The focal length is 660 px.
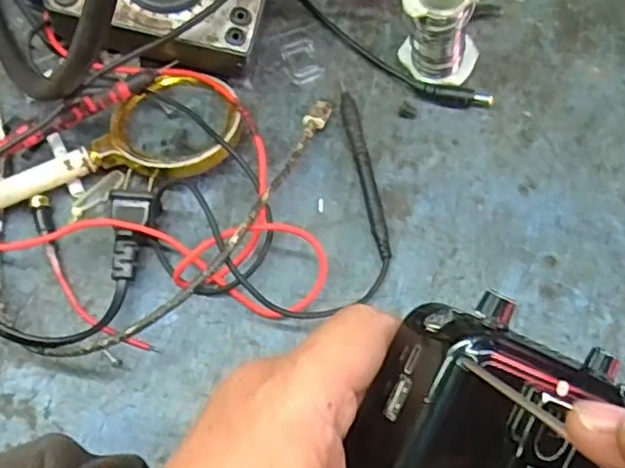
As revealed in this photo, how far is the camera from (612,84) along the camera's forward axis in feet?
1.267

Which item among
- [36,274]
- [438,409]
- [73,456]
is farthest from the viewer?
[36,274]

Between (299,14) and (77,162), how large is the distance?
6.38 inches

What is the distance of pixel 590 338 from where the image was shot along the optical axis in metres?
0.324

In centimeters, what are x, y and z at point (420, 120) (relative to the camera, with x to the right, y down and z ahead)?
(6.2, -6.5, 37.7)

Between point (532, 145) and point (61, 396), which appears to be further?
point (532, 145)

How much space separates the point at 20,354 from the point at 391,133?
0.223 m

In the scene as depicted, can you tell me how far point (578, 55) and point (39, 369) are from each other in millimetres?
347

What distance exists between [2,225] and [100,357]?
0.090m

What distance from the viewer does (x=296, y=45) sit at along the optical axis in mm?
397

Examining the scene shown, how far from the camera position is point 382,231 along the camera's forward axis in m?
0.342

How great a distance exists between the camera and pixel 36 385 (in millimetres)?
317

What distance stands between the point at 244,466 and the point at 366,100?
24.0 centimetres

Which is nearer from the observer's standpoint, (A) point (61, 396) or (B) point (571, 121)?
(A) point (61, 396)

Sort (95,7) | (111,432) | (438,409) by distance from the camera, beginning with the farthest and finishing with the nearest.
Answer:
(111,432) > (95,7) > (438,409)

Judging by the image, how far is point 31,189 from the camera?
1.128 ft

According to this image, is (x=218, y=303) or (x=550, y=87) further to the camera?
(x=550, y=87)

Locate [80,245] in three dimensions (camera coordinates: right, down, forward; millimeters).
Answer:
(-119, 6, 348)

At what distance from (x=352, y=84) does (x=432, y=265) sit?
0.121 m

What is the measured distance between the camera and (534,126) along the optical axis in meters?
0.374

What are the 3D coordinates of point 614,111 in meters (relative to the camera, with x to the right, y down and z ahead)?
(0.177, -0.072, 0.379)

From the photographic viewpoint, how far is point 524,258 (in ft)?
1.126

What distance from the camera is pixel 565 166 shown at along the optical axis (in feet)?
1.193
